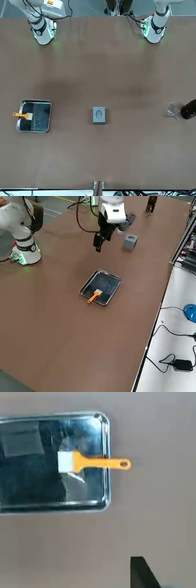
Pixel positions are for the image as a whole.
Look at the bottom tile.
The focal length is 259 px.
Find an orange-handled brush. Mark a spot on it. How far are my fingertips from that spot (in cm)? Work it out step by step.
Where the fingertips would meet: at (56, 558), depth: about 15.6 cm
Orange-handled brush: at (93, 462), depth: about 52.2 cm
Forward = object depth - fingertip depth = 52.2 - 15.6 = 36.6 cm
Right of the fingertips: about 5.4 cm
Down from the fingertips: about -6.7 cm
Straight-line distance = sqrt(forward^2 + right^2 + down^2) = sqrt(36.6^2 + 5.4^2 + (-6.7)^2) = 37.6 cm
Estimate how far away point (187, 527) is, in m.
0.560
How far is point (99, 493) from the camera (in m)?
0.552
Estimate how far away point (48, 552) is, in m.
0.589
